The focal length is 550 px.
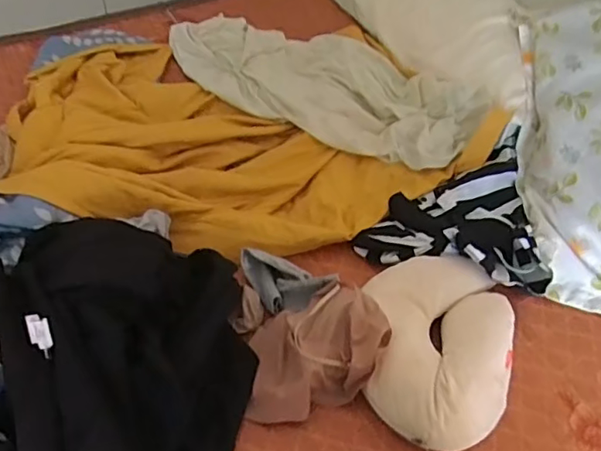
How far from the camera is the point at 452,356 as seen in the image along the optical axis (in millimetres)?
822

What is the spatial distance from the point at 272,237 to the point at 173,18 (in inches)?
29.56

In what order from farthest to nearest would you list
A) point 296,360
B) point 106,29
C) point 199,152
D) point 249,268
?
point 106,29 > point 199,152 > point 249,268 > point 296,360

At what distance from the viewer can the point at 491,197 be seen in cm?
108.9

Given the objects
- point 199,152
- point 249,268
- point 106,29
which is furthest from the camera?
point 106,29

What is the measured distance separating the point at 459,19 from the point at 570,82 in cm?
33.7

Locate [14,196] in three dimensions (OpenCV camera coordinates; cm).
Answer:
(-46.6, -4.7, 90.3)

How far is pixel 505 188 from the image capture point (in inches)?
43.39

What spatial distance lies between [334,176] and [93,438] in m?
0.668

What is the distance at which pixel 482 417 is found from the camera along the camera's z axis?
753 mm

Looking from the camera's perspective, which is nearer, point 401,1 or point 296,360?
point 296,360

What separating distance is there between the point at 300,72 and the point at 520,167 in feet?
1.678

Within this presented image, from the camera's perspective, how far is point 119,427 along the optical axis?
63.5 centimetres

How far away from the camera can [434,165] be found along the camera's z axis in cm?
114.1

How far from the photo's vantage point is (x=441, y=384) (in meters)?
0.767

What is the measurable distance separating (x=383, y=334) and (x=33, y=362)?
1.536 ft

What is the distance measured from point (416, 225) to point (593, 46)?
0.536 metres

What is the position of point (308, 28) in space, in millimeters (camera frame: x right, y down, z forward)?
(20, -508, 1419)

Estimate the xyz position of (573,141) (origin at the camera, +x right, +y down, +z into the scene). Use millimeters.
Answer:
(522, -160, 1053)

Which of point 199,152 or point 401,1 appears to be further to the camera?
point 401,1

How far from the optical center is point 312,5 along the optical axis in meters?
1.471

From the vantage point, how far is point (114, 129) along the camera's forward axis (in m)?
1.076

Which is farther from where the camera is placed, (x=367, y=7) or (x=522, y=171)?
(x=367, y=7)
